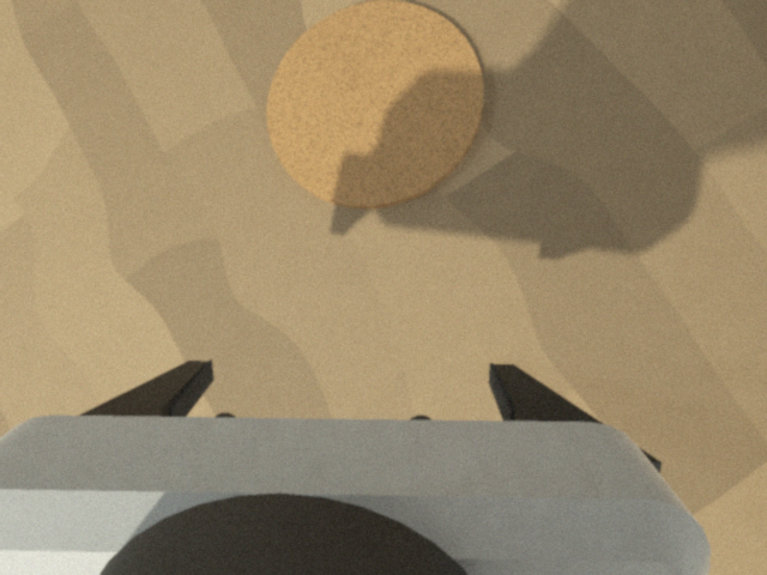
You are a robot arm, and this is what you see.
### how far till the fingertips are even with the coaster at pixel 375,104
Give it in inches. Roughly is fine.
Close to 4 in.

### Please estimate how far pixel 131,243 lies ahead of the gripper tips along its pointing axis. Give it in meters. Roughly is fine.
I'd say 0.09 m.

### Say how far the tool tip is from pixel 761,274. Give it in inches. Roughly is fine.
About 6 in.

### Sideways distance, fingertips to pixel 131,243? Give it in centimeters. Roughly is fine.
Just about 11 cm left.

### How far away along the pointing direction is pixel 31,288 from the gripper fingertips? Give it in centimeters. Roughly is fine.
Estimated 9 cm.

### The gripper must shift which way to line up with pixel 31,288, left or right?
Looks like left.

